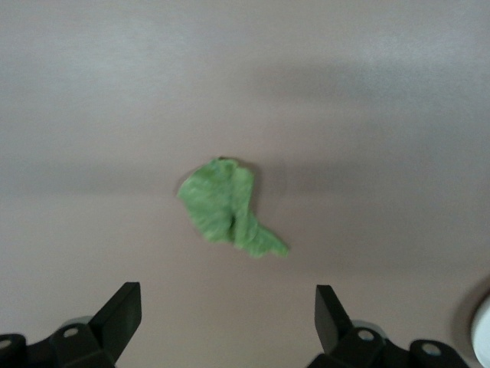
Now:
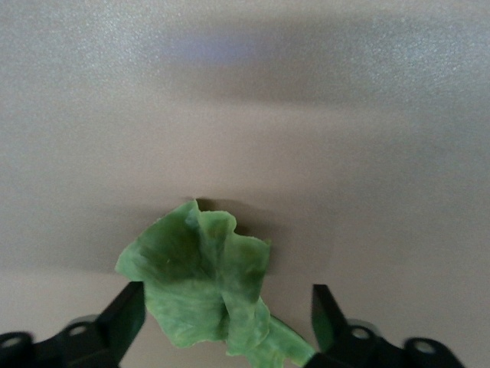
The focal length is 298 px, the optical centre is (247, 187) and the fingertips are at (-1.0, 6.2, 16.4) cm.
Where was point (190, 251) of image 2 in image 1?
[216, 180]
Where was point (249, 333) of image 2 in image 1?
[246, 231]
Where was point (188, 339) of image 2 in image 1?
[213, 237]
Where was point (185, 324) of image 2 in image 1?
[211, 229]
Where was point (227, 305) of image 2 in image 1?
[234, 214]
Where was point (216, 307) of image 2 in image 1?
[228, 216]
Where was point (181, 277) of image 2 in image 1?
[210, 199]
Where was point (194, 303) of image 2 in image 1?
[216, 214]
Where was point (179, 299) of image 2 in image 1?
[208, 213]
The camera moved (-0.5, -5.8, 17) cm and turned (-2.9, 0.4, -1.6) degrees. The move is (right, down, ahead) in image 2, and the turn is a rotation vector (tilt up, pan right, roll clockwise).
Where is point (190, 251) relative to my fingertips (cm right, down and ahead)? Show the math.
Same point in image 1: (216, 180)
Lens distortion: small
Without the rotation = (216, 180) rotated by (2.9, -0.4, 1.6) degrees = (214, 164)
Shift in y = 164 - 251 = -87 px
Pixels from centre = 164 - 187 = -23 px
Depth = (focal length · move down - pixels from centre · move ahead) / shift = (298 · (-5.8) - (-23) · 17) / (-87) = (-1728.4 - (-391)) / (-87) = -1337.4 / (-87) = 15.4 cm
Right of the camera = (x - centre x) · depth / focal length = (190 - 247) · 15.4 / 298 = -2.9 cm
Down from the camera = (y - centre y) · depth / focal length = (251 - 187) · 15.4 / 298 = 3.3 cm
Offset = (right, down, depth) - fingertips = (-2.9, 3.3, 15.4) - (-1.0, 6.2, 16.4) = (-1.9, -2.9, -1.0) cm
If I closed now, would that point be between the fingertips? no
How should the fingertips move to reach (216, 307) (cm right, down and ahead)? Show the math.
Same point in image 1: (228, 216)
Lens distortion: small
Without the rotation = (228, 216) rotated by (2.9, -0.4, 1.6) degrees = (225, 200)
Shift in y = 200 - 307 = -107 px
Pixels from centre = 200 - 187 = 13 px
Depth = (focal length · move down - pixels from centre · move ahead) / shift = (298 · (-5.8) - 13 · 17) / (-107) = (-1728.4 - 221) / (-107) = -1949.4 / (-107) = 18.2 cm
Right of the camera = (x - centre x) · depth / focal length = (216 - 247) · 18.2 / 298 = -1.9 cm
Down from the camera = (y - centre y) · depth / focal length = (307 - 187) · 18.2 / 298 = 7.3 cm
Offset = (right, down, depth) - fingertips = (-1.9, 7.3, 18.2) - (-1.0, 6.2, 16.4) = (-0.9, 1.1, 1.8) cm
If I closed now, would that point be between the fingertips? no
